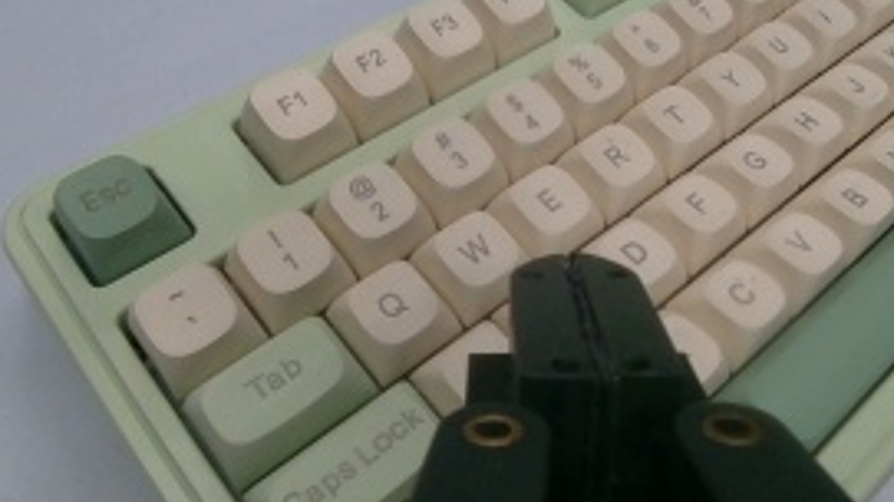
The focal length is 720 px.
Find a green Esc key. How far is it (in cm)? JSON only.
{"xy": [120, 216], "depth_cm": 12.5}
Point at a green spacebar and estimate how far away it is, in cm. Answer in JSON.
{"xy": [852, 331], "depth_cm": 13.4}
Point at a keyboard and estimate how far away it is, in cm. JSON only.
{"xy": [813, 94], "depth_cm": 16.7}
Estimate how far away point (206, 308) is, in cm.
11.9
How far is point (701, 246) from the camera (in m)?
0.140
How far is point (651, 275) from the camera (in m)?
0.134
